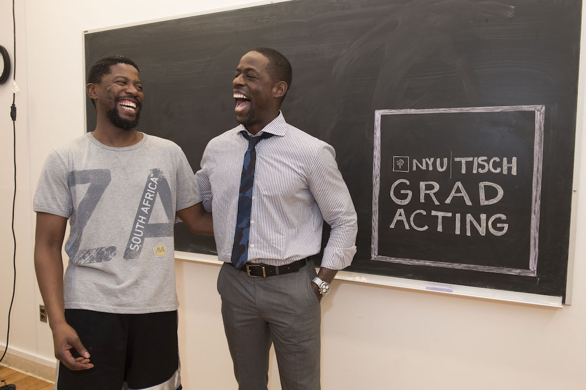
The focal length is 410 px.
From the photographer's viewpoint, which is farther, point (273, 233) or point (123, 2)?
point (123, 2)

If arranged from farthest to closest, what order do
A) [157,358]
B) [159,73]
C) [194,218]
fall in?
1. [159,73]
2. [194,218]
3. [157,358]

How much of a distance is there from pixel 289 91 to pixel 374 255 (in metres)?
0.82

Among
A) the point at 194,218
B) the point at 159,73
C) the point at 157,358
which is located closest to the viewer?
the point at 157,358

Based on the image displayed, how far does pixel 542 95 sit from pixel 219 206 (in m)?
1.27

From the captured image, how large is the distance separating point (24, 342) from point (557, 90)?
331cm

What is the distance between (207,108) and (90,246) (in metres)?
0.96

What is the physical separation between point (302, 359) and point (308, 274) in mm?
316

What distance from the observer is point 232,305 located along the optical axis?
1.60m

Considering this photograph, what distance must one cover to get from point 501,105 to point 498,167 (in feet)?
0.76

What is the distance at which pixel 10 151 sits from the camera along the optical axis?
2676mm

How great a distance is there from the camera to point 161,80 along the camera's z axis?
2.17 metres

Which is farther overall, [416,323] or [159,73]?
[159,73]

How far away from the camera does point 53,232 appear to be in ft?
4.42

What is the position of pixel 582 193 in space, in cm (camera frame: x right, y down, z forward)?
(104, -1, 148)

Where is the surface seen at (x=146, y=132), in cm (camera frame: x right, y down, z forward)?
(-81, -34, 227)

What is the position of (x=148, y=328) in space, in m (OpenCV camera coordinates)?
(-0.49, 0.45, 1.40)

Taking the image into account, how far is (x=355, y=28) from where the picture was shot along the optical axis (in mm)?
1727

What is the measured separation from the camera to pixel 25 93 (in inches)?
102

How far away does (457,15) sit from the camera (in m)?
1.58

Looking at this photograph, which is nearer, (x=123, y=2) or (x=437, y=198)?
(x=437, y=198)

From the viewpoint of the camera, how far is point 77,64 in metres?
2.42

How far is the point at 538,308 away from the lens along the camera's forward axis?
1.56 meters
